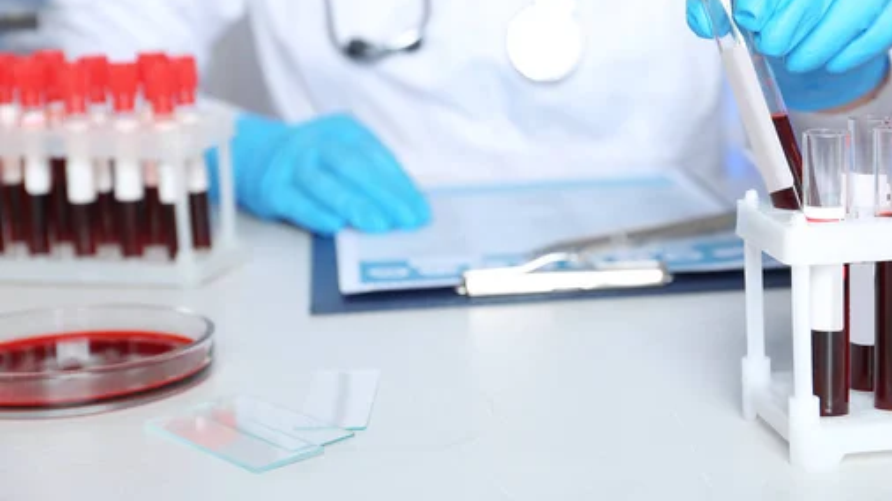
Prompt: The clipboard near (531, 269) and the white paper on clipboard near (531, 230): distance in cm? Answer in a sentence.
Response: Going straight from the clipboard near (531, 269) to the white paper on clipboard near (531, 230) covers 9.8 cm.

